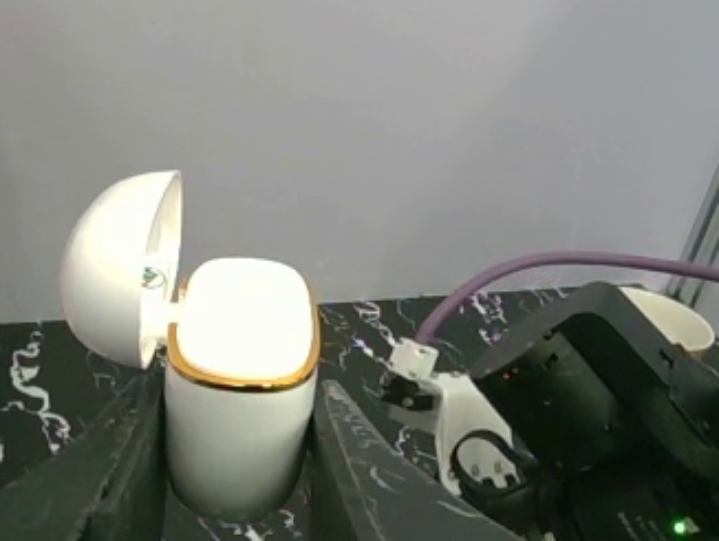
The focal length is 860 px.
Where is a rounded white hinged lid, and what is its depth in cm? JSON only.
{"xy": [122, 246], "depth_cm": 12.0}
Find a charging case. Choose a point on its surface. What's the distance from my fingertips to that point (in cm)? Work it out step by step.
Where the fingertips would meet: pixel (234, 398), depth ≈ 14.9 cm
Charging case: pixel (239, 332), depth ≈ 12.5 cm
Forward = object depth − fingertip depth = 12.5 − 14.9 = -2.4 cm
Right of the fingertips ≈ 0.1 cm
Down from the fingertips ≈ -1.3 cm
Distance = √(forward² + right² + down²) = √((-2.4)² + 0.1² + (-1.3)²) = 2.7 cm
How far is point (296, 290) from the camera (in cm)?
13.5
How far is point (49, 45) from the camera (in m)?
0.657
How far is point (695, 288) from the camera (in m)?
1.021
